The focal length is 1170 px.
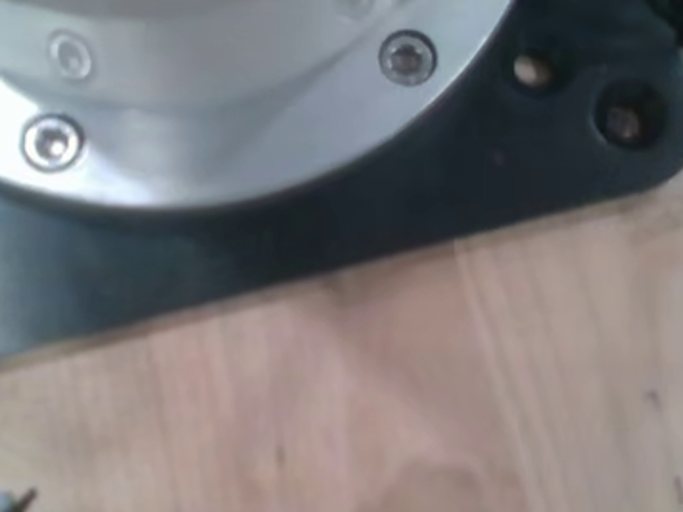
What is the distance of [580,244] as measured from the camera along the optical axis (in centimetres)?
18.7

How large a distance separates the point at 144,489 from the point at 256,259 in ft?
0.13

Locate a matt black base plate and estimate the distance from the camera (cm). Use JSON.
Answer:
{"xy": [261, 219], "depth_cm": 16.9}

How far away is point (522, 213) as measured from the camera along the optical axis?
0.602 feet

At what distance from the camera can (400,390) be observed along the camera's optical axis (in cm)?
18.4

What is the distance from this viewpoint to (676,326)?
0.19 m

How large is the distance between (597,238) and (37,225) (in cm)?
8.7

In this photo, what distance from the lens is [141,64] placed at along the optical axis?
4.84 inches

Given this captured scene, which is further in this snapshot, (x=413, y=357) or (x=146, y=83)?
(x=413, y=357)

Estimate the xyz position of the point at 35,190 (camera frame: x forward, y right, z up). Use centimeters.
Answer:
(16.8, -4.3, 0.9)

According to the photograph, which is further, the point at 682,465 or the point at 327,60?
the point at 682,465

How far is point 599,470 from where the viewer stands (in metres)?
0.18

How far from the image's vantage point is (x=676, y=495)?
18.3 centimetres

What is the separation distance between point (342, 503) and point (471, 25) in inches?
2.96

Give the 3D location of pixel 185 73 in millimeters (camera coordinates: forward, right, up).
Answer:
(127, -17, 20)

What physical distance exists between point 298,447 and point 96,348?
0.04 metres

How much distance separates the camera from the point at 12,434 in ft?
0.60
